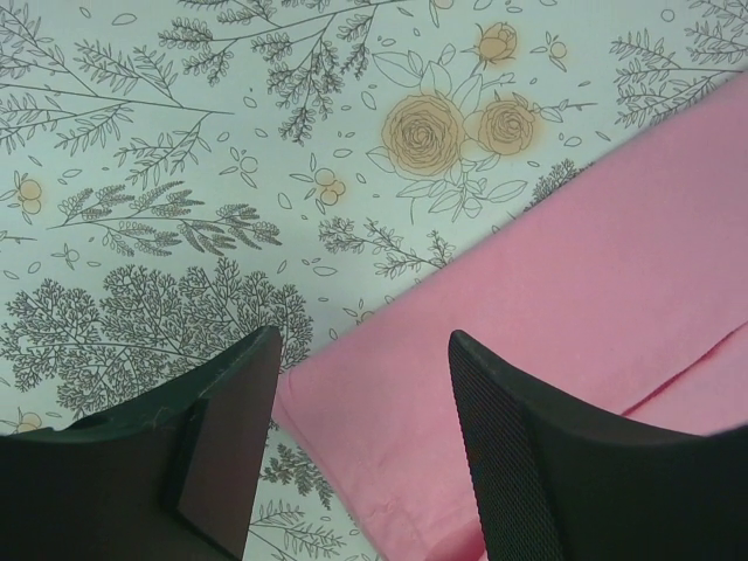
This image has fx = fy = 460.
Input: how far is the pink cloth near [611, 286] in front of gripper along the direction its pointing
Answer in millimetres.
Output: 64
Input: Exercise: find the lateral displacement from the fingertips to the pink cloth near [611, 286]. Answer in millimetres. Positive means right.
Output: +125
